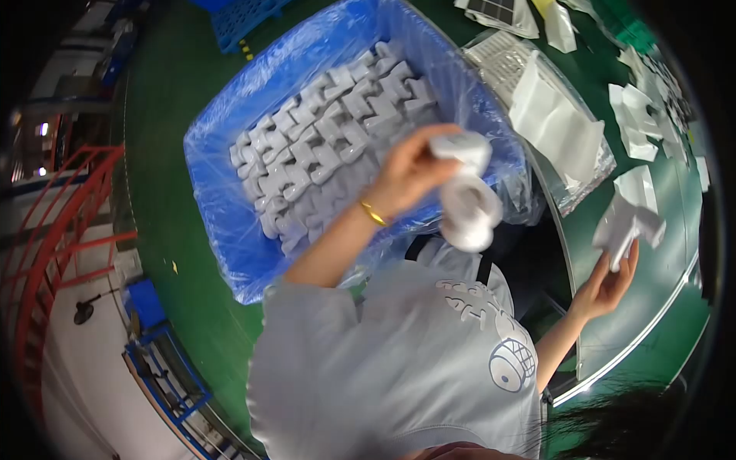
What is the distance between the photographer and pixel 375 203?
10.48 inches

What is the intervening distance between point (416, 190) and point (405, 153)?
4.4 cm

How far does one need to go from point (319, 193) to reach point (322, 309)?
0.528m

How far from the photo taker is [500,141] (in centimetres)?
34.7

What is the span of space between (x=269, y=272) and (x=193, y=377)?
2.433 meters

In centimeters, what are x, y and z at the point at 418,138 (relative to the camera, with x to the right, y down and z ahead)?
(5.7, -10.4, 24.9)

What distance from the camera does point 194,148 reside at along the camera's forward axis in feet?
1.735

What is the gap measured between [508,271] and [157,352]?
307.2 centimetres

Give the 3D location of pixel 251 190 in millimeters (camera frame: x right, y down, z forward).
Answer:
(-369, -131, 686)

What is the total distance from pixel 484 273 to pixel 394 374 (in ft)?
1.009

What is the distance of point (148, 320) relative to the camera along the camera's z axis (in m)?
1.765

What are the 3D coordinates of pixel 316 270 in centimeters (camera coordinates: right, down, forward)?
(-6.8, 5.4, 30.7)

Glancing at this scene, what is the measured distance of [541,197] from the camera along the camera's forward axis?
37.0 cm

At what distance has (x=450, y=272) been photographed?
400 mm

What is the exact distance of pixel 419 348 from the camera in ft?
0.593

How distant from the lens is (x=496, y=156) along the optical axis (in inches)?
13.85

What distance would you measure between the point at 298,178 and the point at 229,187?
22.1cm

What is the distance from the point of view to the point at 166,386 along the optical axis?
1.415m
